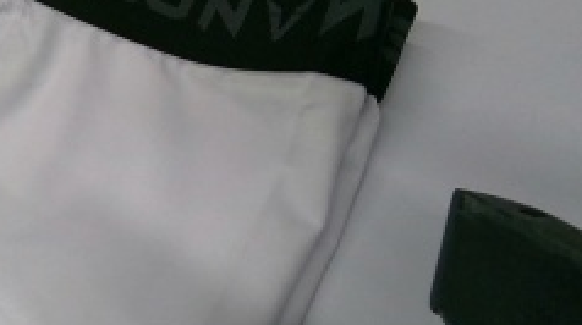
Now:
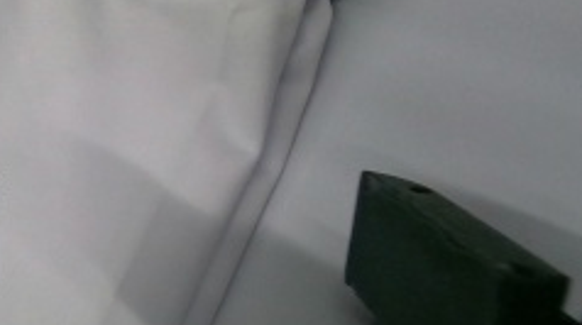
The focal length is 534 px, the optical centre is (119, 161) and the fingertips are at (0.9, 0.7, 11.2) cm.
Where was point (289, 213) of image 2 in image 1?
[348, 283]
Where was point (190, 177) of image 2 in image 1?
[261, 245]
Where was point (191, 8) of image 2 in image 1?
[264, 100]
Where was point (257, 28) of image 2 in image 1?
[324, 122]
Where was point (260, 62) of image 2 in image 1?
[326, 150]
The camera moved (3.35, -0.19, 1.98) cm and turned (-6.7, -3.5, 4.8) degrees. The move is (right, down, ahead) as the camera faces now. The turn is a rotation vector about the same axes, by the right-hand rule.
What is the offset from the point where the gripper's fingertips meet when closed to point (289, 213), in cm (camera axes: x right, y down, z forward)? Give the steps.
Same point in image 1: (348, 283)
Lens distortion: small
Corrected for the turn = (348, 283) rotated by (6.7, 3.5, -4.8) degrees = (390, 200)
Shift in x = 390 − 289 = 101 px
Pixels from centre = 390 − 119 = 271 px
Depth = (focal length × move right − pixels from centre × move ahead) ÷ shift = (534 × 3.35 − 271 × 1.98) ÷ 101 = (1788.9 − 536.58) ÷ 101 = 1252.32 ÷ 101 = 12.4 cm
Right of the camera = (x − centre x) × depth ÷ focal length = (289 − 119) × 12.4 ÷ 534 = 3.9 cm
Down from the camera = (y − centre y) × depth ÷ focal length = (213 − 161) × 12.4 ÷ 534 = 1.2 cm
From the fingertips = (right, down, depth) − fingertips = (3.9, 1.2, 12.4) − (0.9, 0.7, 11.2) = (3.0, 0.5, 1.2) cm
If I closed now, would that point be between the fingertips? maybe
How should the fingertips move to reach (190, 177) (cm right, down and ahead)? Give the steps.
Same point in image 1: (261, 245)
Lens distortion: small
Corrected for the turn = (261, 245) rotated by (6.7, 3.5, -4.8) degrees = (299, 169)
Shift in x = 299 − 190 = 109 px
Pixels from centre = 299 − 119 = 180 px
Depth = (focal length × move right − pixels from centre × move ahead) ÷ shift = (534 × 3.35 − 180 × 1.98) ÷ 109 = (1788.9 − 356.4) ÷ 109 = 1432.5 ÷ 109 = 13.1 cm
Right of the camera = (x − centre x) × depth ÷ focal length = (190 − 119) × 13.1 ÷ 534 = 1.7 cm
Down from the camera = (y − centre y) × depth ÷ focal length = (177 − 161) × 13.1 ÷ 534 = 0.4 cm
From the fingertips = (right, down, depth) − fingertips = (1.7, 0.4, 13.1) − (0.9, 0.7, 11.2) = (0.8, -0.3, 1.9) cm
If I closed now, would that point be between the fingertips? no
